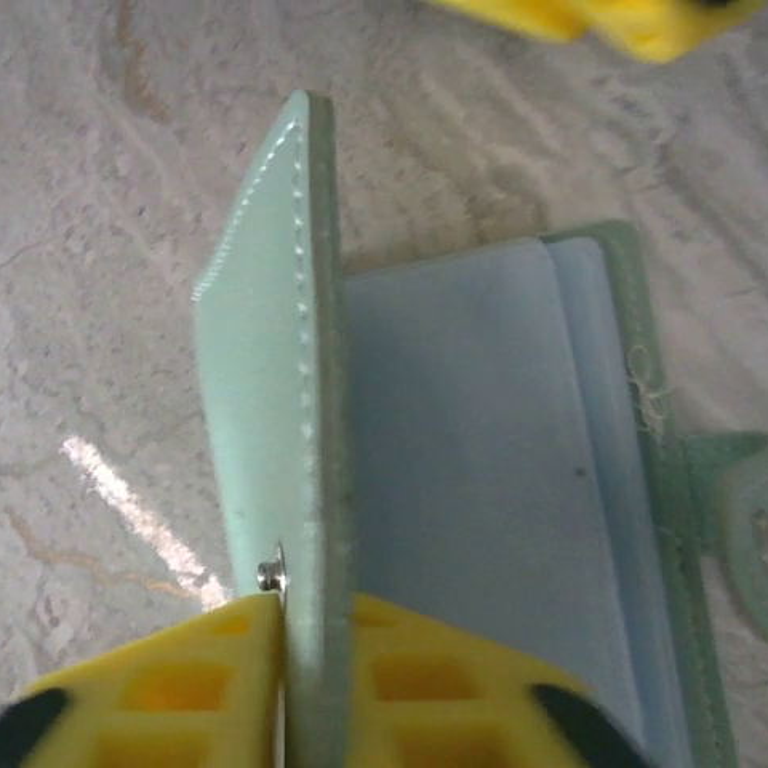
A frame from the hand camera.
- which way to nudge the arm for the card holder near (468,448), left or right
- right
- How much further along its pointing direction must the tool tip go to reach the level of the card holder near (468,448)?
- 36 mm
